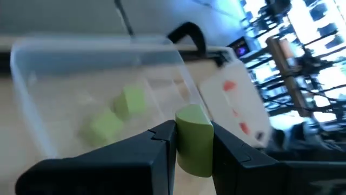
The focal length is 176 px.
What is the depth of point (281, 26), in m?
3.02
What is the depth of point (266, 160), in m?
0.06
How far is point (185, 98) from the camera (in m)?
0.37
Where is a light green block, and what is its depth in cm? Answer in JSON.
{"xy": [194, 137], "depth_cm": 8.6}
